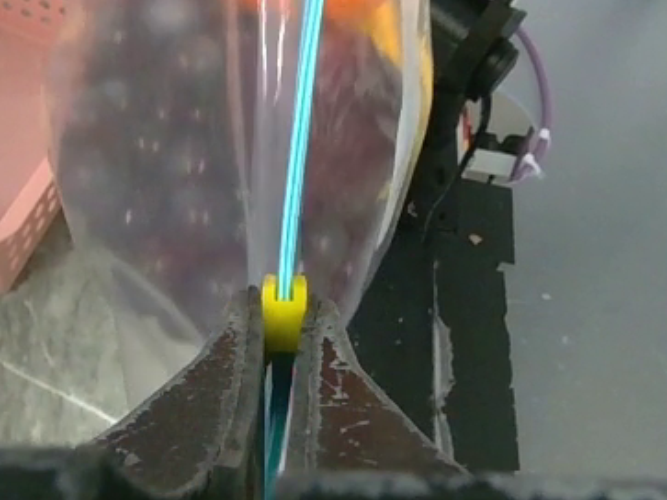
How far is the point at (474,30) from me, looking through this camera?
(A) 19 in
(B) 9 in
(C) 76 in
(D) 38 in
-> (A) 19 in
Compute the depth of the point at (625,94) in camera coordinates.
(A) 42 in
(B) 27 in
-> (B) 27 in
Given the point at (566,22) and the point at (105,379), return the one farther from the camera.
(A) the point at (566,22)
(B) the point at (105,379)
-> (A) the point at (566,22)
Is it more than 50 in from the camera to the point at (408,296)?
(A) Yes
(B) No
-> (B) No
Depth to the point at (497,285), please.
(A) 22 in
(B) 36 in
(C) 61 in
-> (A) 22 in
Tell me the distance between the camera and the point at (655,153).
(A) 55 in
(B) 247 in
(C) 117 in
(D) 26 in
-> (D) 26 in
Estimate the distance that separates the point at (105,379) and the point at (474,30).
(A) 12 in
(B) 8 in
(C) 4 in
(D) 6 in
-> (A) 12 in
